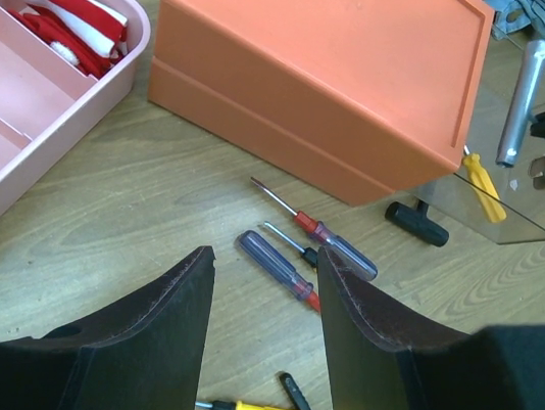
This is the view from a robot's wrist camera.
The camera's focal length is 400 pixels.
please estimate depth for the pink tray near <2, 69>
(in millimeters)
about 328 millimeters
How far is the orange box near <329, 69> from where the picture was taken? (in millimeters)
about 264 millimeters
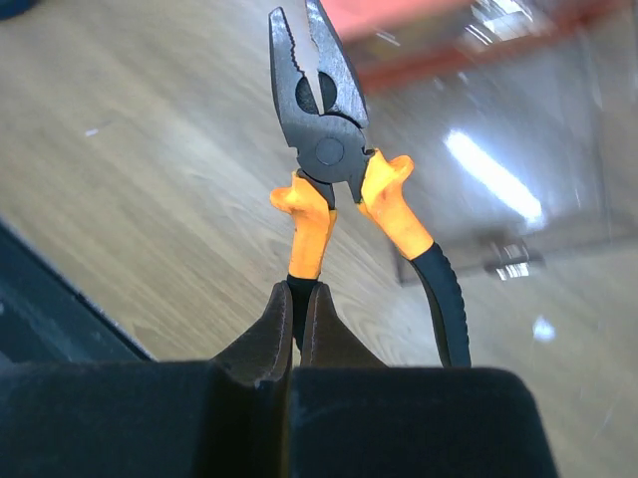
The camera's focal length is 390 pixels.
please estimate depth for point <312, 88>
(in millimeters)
about 315 millimeters
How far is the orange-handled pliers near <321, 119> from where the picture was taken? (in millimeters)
about 117 millimeters
